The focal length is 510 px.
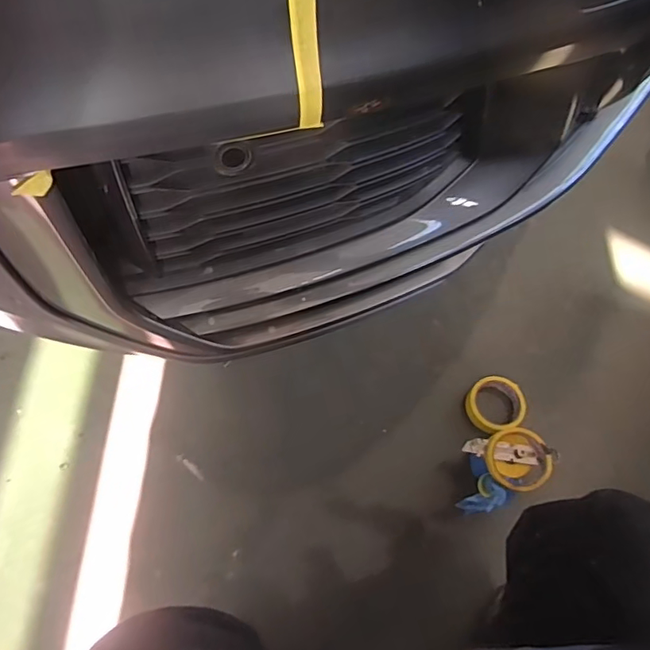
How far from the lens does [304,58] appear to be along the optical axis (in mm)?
226

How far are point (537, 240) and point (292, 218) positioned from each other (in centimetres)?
75.6

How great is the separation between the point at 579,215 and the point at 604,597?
2.612 feet

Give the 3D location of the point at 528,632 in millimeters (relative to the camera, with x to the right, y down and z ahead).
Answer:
(189, 285, 470)

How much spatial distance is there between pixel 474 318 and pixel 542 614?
0.61m

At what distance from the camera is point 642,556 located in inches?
16.92

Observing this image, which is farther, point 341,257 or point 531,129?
point 341,257

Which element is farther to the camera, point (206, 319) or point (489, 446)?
point (489, 446)

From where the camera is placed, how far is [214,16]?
203 mm

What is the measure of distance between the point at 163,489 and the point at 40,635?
0.815ft

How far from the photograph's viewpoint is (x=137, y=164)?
291 mm

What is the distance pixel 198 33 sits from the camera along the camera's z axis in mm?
208

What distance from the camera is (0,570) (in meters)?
0.75

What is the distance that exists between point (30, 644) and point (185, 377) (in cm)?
44.1

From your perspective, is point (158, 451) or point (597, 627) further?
point (158, 451)

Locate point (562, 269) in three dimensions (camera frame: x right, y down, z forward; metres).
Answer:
(0.475, -0.110, 1.010)

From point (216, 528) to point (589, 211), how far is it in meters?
0.96

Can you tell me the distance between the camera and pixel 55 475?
0.81 meters

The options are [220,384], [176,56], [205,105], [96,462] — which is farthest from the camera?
[220,384]

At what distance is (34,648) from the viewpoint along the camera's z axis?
0.72m

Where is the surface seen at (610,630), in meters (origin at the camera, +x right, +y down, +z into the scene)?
(0.242, 0.259, 0.428)

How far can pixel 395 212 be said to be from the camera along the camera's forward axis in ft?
1.46

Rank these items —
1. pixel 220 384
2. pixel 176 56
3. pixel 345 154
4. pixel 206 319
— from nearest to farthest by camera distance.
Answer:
pixel 176 56
pixel 345 154
pixel 206 319
pixel 220 384
